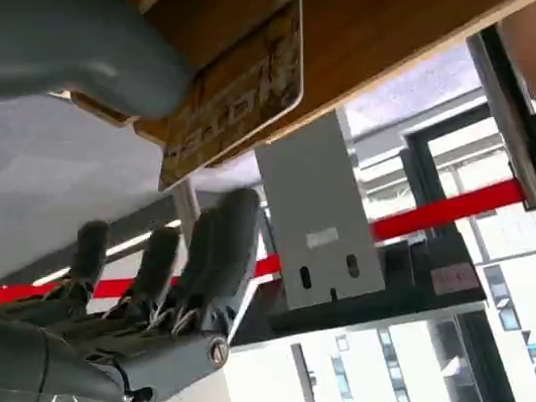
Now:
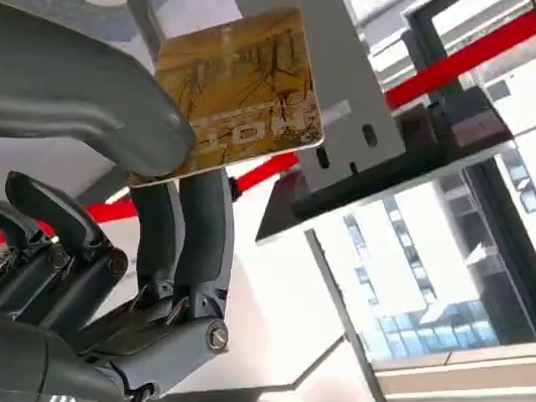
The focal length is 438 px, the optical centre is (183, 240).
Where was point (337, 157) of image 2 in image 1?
[318, 280]
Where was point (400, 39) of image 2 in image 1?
[396, 156]
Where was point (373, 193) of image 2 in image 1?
[349, 324]
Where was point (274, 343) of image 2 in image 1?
out of view
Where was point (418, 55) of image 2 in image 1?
[412, 173]
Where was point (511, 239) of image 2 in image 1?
[486, 357]
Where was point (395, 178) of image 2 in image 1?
[374, 313]
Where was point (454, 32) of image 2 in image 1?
[447, 156]
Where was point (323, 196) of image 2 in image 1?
[302, 316]
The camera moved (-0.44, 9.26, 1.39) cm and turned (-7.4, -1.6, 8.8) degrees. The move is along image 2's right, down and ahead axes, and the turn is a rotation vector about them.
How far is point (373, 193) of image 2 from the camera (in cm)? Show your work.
Same point in image 1: (349, 324)
Lens distortion: small
Without the rotation = (349, 324) rotated by (7.4, 1.6, -8.8) degrees = (368, 240)
Disparity in y = 240 − 193 = 47 px
Pixels from centre = 240 − 240 = 0 px
Depth = (focal length × move down − pixels from centre × move ahead) / disparity = (438 × 9.26 − 0 × 1.39) / 47 = (4055.88 − 0) / 47 = 4055.88 / 47 = 86.3 cm
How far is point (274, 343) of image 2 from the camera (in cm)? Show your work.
Same point in image 1: out of view, so can't triangulate
Estimated depth ≈ 312.0 cm
